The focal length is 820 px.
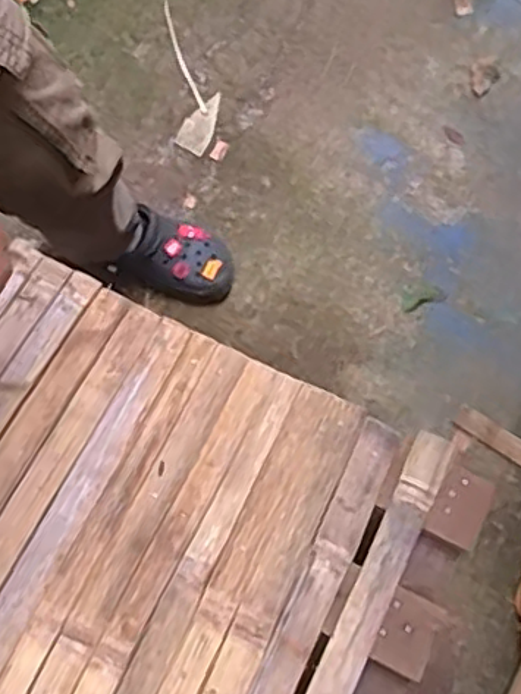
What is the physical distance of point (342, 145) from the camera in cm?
127.4

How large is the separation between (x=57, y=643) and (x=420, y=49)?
1070 millimetres

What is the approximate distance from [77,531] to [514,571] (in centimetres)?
65.4

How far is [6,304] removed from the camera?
0.71m

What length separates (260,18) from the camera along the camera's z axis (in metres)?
1.34

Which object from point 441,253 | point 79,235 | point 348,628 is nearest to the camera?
point 348,628

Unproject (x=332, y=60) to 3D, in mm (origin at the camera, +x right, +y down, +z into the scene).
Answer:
(119, -474, 1318)

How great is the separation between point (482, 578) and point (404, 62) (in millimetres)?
804

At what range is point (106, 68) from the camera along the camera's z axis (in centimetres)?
130.3

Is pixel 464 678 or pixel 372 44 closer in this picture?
pixel 464 678

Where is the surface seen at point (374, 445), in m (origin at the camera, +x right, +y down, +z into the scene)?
(0.094, 0.079, 0.677)

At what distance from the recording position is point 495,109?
1.31m

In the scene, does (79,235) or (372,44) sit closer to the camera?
(79,235)

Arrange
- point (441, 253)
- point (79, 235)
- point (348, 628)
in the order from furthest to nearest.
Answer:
point (441, 253) → point (79, 235) → point (348, 628)

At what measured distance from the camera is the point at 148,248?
1144mm

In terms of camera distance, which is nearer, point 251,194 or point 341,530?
point 341,530

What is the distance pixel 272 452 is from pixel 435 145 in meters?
0.77

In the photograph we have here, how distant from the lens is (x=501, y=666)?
1.05 meters

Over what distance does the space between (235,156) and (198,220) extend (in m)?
0.13

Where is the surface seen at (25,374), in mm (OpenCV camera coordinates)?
(-195, 22, 693)

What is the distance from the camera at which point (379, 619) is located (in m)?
0.63

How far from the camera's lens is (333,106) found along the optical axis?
1298 millimetres

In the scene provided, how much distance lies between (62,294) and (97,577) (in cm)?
23.6
